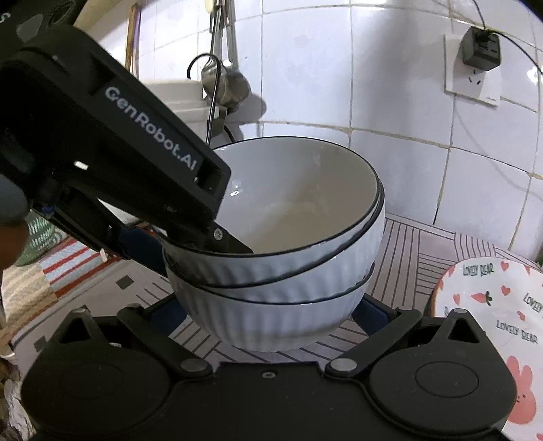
Give the depth of the surface at (315, 57) relative to the camera. Measure in millimeters. Roughly is fine. Don't use digits.
Answer: three hundred millimetres
Camera distance of the surface at (286, 275)? Measure in millimeters. Roughly is fine. Don't use digits.
Answer: seventy-six millimetres
I need to know: is the surface at (448, 108) over 100 millimetres from the camera?
Answer: yes
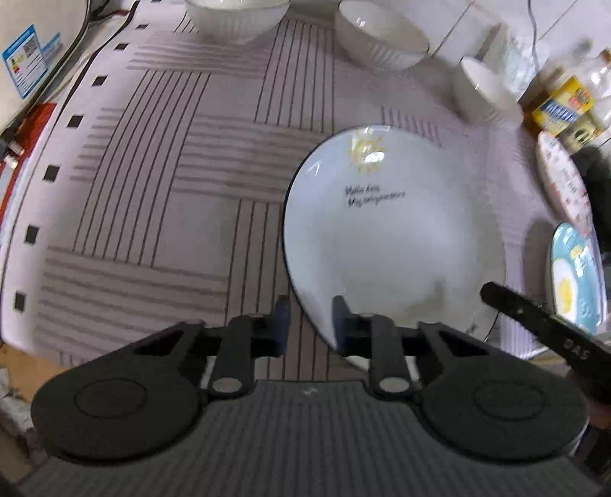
Give the depth of the surface at (200, 120) relative to the camera. Measure in millimeters. Roughly is fine. Don't use digits.
Answer: two hundred thirty-four millimetres
Camera distance of the surface at (411, 337)? Measure in millimeters. Roughly is fine. Don't use digits.
Answer: eighty-nine millimetres
I need to know: is the surface at (353, 149) over 400 millimetres from the camera?
Answer: no
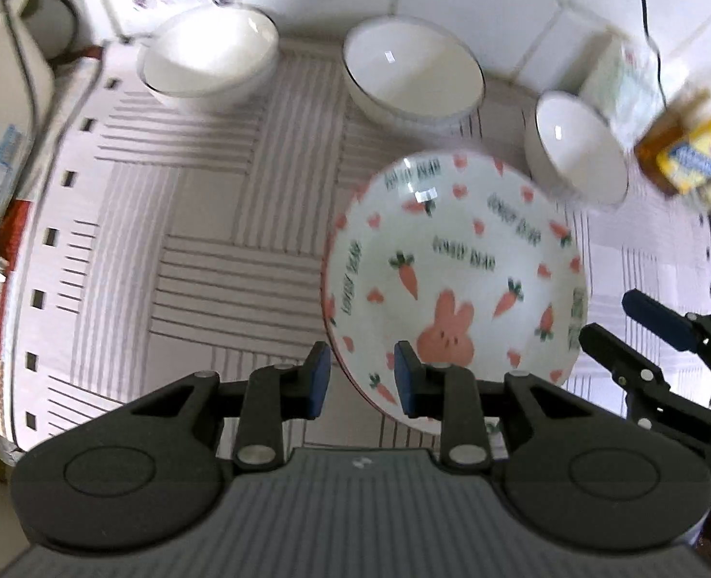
Give the depth of the surface at (560, 243) relative to the camera. Measure in millimeters. Roughly is fine. Don't use digits.
Answer: two hundred thirty-five millimetres
Camera distance of the surface at (285, 43)? Measure in millimeters. Roughly is fine. Don't use digits.
Answer: two hundred eighty-three millimetres
I need to know: is the surface at (330, 66) over 200 millimetres from the camera?
Answer: yes
